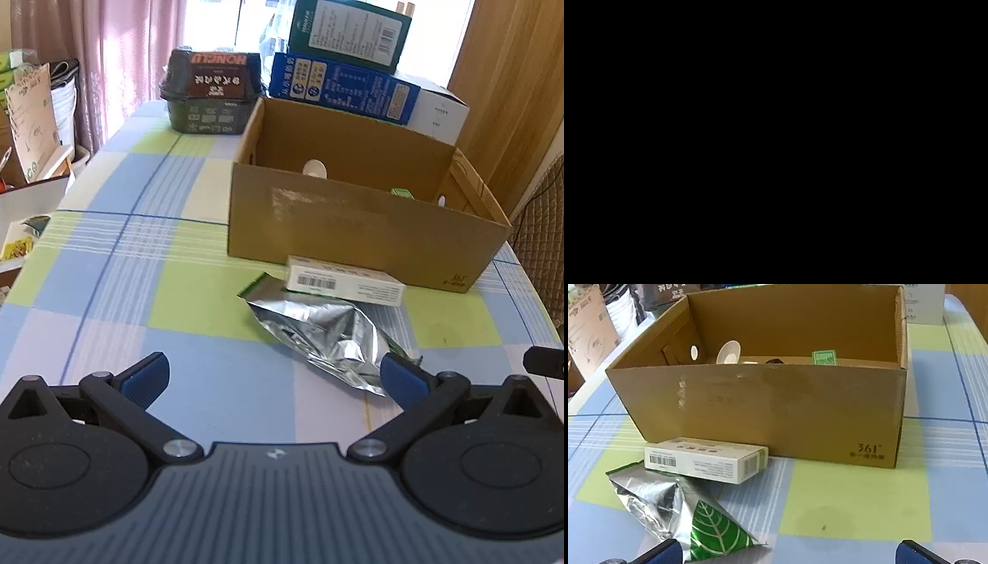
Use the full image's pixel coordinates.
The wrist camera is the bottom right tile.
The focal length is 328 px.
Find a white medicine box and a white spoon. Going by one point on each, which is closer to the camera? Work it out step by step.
White medicine box: at (706, 460), depth ≈ 30.8 cm
White spoon: at (729, 352), depth ≈ 44.3 cm
Comparison: 30.8 < 44.3
Answer: white medicine box
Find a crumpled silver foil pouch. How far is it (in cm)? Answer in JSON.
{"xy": [659, 503], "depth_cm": 30.8}
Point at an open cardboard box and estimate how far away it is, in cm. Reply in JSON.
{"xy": [773, 411], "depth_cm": 32.0}
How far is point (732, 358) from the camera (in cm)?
44.0
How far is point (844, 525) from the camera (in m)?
0.31
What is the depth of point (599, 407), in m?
0.52
